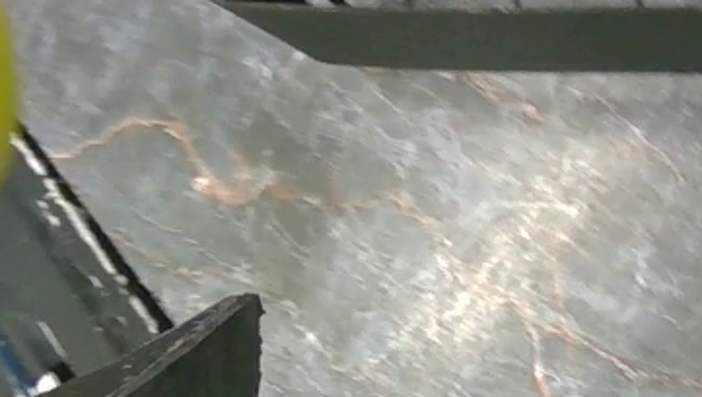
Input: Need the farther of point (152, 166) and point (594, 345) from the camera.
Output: point (152, 166)
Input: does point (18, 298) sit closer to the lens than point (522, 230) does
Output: No.
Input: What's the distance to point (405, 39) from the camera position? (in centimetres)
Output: 24.2
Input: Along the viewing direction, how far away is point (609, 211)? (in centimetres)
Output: 23.8
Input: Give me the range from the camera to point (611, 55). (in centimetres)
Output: 22.3
